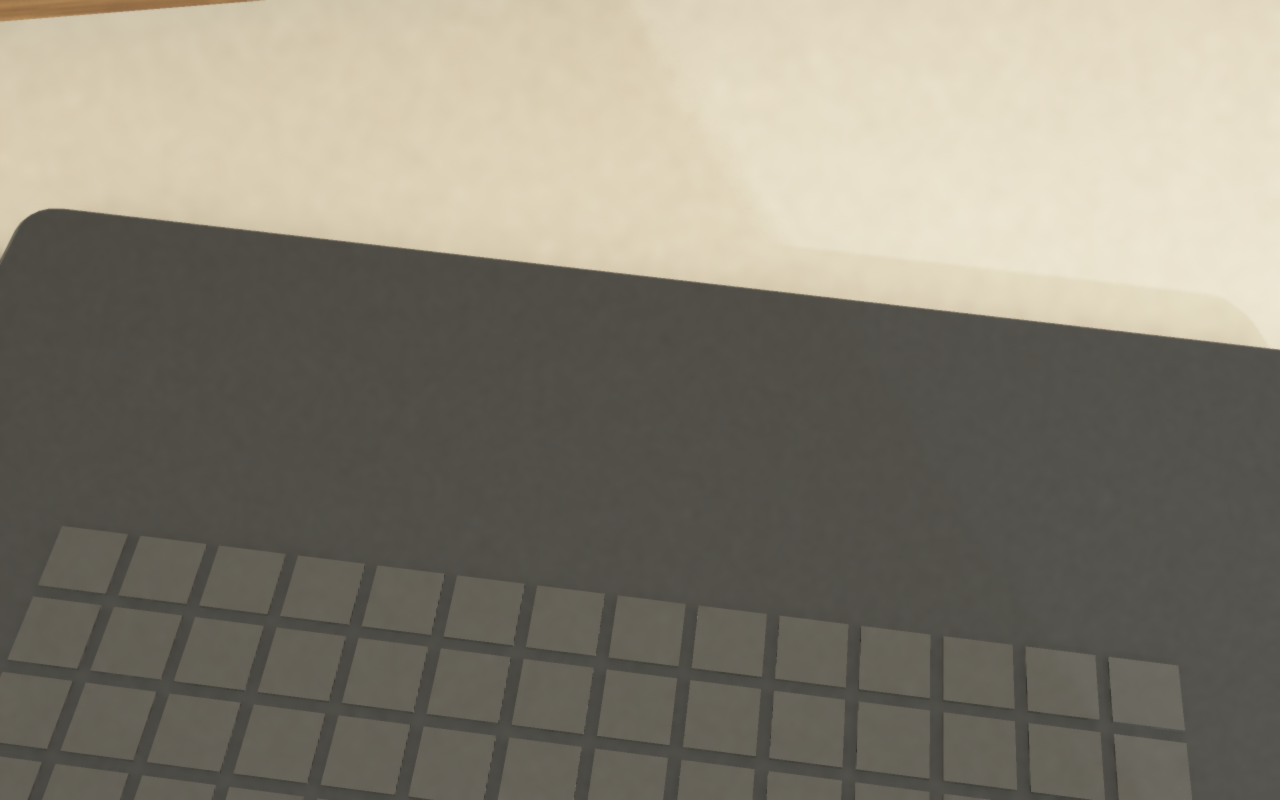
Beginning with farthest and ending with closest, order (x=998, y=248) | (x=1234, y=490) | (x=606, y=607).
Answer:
(x=998, y=248)
(x=1234, y=490)
(x=606, y=607)

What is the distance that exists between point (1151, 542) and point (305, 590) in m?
0.203

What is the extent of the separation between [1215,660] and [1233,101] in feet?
0.690

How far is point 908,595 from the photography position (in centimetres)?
34.6

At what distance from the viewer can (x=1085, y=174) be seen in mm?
447

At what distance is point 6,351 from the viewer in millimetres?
379

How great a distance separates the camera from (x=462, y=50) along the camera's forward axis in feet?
1.542

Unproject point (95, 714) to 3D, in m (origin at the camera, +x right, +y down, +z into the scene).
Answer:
(-0.119, 0.069, 0.321)

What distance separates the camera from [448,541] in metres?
0.350

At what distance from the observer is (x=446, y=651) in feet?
1.091

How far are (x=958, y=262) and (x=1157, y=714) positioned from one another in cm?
14.8

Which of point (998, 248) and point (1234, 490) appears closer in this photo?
point (1234, 490)

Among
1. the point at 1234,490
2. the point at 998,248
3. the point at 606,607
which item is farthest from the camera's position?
the point at 998,248

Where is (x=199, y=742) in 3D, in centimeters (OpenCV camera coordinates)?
(-9.6, 7.4, 31.8)

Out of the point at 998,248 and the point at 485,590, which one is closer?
the point at 485,590

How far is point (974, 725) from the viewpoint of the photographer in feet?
1.072

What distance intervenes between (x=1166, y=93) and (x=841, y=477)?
0.646ft

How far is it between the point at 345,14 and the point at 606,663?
0.825ft

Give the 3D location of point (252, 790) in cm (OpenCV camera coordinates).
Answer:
(-8.2, 8.3, 31.2)

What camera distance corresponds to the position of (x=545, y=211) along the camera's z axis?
1.412ft

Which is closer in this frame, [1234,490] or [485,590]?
[485,590]

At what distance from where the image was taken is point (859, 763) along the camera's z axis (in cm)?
32.0

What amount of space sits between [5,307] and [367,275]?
9.5 centimetres
